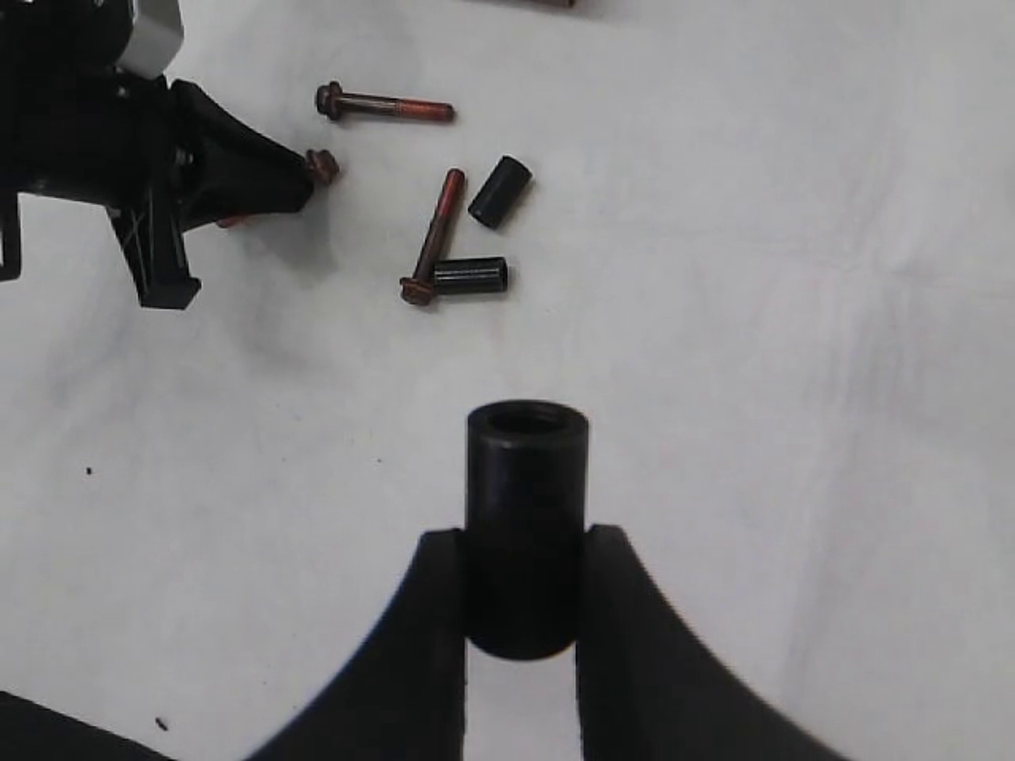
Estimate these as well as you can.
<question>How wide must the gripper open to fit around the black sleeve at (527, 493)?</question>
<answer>Roughly 0.7 inches.</answer>
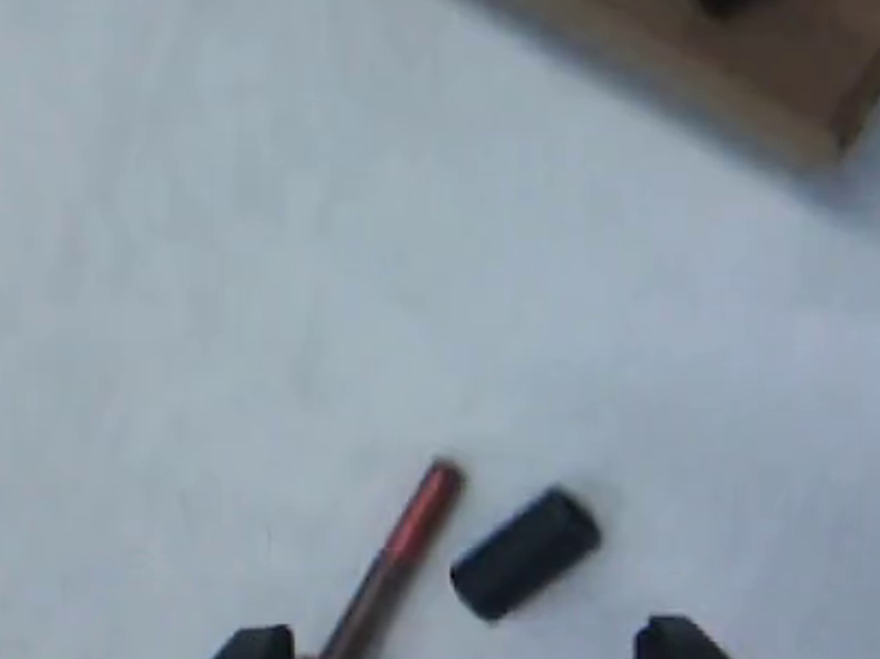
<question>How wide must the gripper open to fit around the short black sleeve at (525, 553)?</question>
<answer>Roughly 0.7 inches.</answer>
